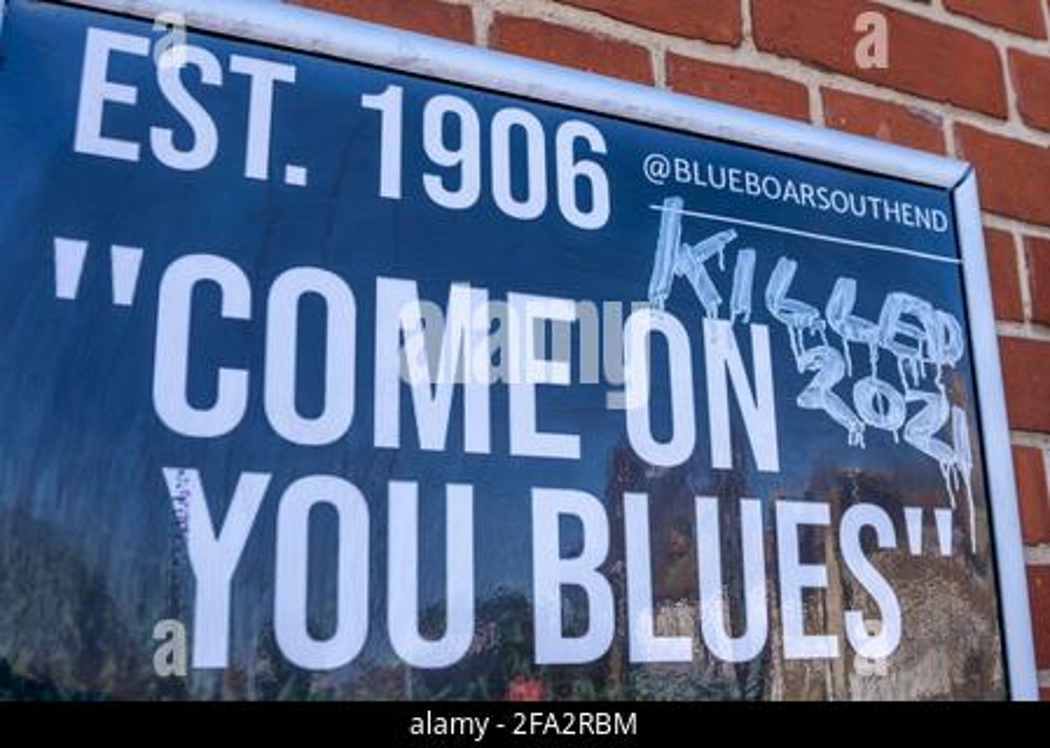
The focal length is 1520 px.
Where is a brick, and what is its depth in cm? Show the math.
Location: (571, 47)
Edges: (492, 29), (651, 68)
Size in the image = √((651 − 492)² + (68 − 29)²) = 164 px
Real size ≈ 9.8 cm
Depth = focal length × real size / size in the image = 1520 × 9.8 / 164 = 90.8 cm
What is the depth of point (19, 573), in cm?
73.3
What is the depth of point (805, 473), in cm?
88.9
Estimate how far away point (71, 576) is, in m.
0.74
